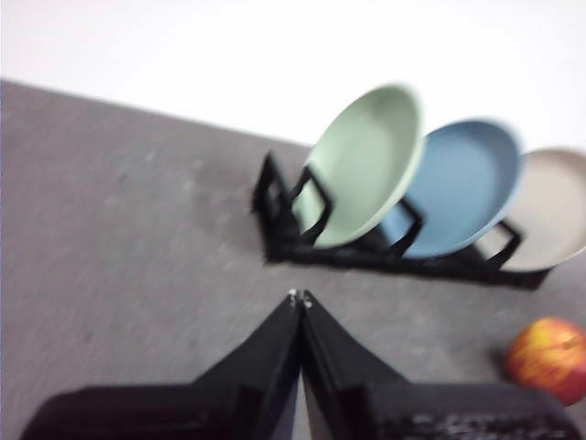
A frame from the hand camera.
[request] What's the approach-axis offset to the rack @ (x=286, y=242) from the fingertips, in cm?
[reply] 30.1
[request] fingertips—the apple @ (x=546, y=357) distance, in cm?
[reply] 32.4
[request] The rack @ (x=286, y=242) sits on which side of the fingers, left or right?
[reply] left
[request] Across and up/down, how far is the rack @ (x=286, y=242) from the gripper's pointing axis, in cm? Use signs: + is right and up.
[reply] (-1.5, -10.9)
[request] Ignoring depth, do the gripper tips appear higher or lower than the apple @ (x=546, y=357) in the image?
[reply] higher
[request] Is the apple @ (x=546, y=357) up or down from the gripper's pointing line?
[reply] down
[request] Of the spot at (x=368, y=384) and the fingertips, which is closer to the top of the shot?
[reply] the fingertips
